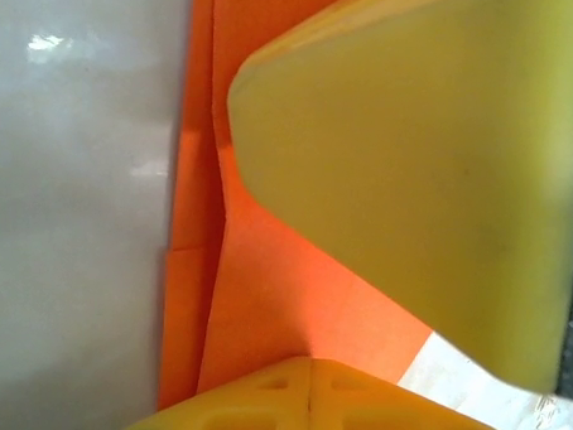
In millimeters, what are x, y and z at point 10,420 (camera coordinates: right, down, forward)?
(-35, 26, 64)

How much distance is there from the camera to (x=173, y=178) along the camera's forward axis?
0.068 metres

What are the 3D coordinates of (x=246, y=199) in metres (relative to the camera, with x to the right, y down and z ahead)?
(-0.006, -0.002, 0.076)

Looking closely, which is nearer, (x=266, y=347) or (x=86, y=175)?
(x=86, y=175)

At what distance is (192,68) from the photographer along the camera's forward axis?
6.5 cm

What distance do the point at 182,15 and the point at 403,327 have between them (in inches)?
3.11

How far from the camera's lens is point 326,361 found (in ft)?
0.294

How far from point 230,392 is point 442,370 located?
2.75 inches

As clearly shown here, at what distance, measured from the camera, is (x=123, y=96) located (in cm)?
6.1

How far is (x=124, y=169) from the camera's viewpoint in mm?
64

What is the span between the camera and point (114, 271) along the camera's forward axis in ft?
0.219

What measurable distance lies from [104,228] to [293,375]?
0.040 meters

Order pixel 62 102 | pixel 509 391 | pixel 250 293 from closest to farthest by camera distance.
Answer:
pixel 62 102 < pixel 250 293 < pixel 509 391

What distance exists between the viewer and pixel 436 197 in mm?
39

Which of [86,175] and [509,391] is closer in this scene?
[86,175]

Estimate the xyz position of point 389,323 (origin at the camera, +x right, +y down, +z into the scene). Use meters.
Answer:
(0.022, 0.023, 0.106)

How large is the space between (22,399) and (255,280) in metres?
0.036

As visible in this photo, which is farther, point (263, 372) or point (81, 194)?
point (263, 372)

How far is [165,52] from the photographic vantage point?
0.206 feet

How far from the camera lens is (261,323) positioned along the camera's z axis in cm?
8.5

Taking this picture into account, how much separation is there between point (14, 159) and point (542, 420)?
0.193 metres

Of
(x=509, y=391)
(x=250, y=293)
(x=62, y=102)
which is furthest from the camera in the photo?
(x=509, y=391)

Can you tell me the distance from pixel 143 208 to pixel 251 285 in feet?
0.078
